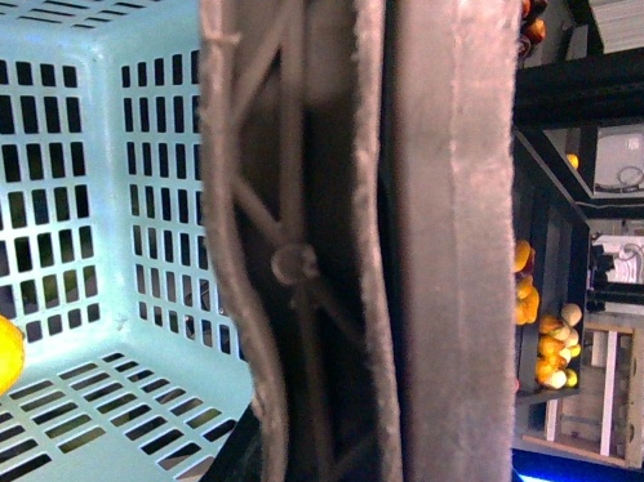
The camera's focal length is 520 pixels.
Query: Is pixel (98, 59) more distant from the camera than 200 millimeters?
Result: Yes
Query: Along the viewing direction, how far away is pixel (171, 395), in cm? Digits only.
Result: 27.0
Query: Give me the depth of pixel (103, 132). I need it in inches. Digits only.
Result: 12.6
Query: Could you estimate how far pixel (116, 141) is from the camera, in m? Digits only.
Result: 0.323
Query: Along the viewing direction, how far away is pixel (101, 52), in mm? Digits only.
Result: 310
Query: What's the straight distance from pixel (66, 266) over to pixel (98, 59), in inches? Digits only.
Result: 5.1
